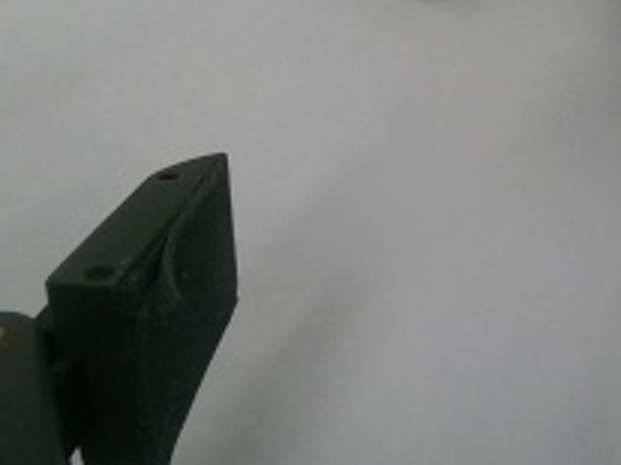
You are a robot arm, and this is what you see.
<question>Can you tell how far the surface at x=40, y=208 is from the camera in inches? Digits only.</question>
<answer>6.5</answer>
<question>depth from camera for the surface at x=460, y=43
I need it in inches. Digits only.</question>
<answer>8.8</answer>
<question>Check whether the surface at x=397, y=418 lies at a greater depth than the surface at x=523, y=244. Reply YES or NO.</question>
<answer>NO.</answer>
<question>Of the surface at x=604, y=355 and the surface at x=379, y=31, which has the smaller depth?</question>
<answer>surface at x=604, y=355</answer>
<question>Let me check the distance from the surface at x=460, y=43 to the surface at x=364, y=424. I need it in inches. Digits only.</question>
<answer>5.4</answer>
<question>Where along the depth axis is the surface at x=364, y=424, counting from the camera in inches? Digits only.</question>
<answer>6.2</answer>
<question>how far apart the surface at x=397, y=418 and the surface at x=40, y=208
I need it in inches. Digits only.</question>
<answer>3.9</answer>
